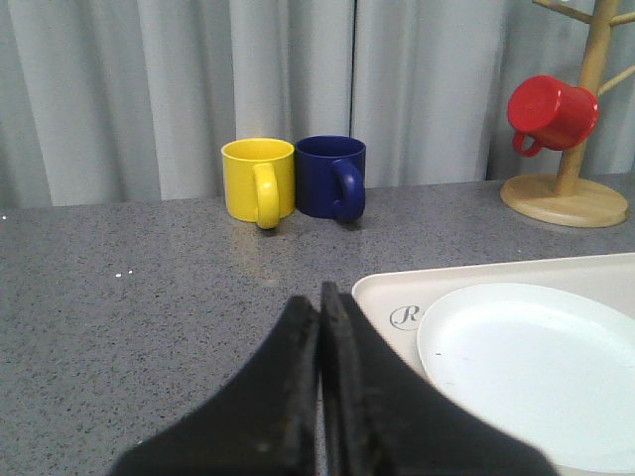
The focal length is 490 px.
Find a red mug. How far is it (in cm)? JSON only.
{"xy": [552, 111], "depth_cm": 51.5}
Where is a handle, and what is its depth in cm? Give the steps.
Position in the image: (268, 210)
Edge pixels: (265, 163), (268, 228)
Span in the image = √((268 − 265)² + (228 − 163)²) = 65 px
Real span ≈ 7.3 cm
Distance = focal length × real span ÷ span in the image = 490 × 7.3 ÷ 65 = 55.0 cm
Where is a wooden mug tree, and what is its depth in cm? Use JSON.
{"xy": [563, 198], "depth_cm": 62.2}
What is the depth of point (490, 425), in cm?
6.5
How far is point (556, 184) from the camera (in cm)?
63.4
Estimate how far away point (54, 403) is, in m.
0.339
